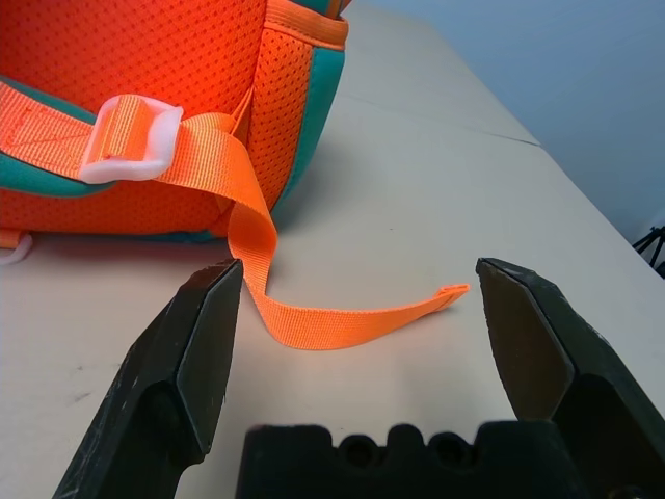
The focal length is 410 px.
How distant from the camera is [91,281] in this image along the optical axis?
0.569 feet

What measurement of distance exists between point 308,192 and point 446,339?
131 millimetres

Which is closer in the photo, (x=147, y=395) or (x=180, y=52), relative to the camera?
(x=147, y=395)

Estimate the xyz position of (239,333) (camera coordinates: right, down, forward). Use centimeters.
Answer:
(-3.6, 3.7, 17.5)

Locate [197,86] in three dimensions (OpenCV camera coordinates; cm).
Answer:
(-5.0, -6.4, 16.0)

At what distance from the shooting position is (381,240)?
260mm

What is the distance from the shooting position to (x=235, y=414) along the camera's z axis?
147mm

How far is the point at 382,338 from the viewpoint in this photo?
0.641ft

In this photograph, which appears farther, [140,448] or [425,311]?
[425,311]

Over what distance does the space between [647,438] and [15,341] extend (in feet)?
0.593

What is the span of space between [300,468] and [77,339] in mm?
129

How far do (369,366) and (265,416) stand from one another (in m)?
0.053

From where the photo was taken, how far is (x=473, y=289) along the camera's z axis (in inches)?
9.66

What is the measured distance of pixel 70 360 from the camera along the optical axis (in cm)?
14.4

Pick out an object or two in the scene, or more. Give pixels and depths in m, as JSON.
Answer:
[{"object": "loose strap", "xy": [343, 321], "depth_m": 0.182}]

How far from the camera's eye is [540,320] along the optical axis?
0.087m

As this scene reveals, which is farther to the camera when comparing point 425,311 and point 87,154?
point 425,311

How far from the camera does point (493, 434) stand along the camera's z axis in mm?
61
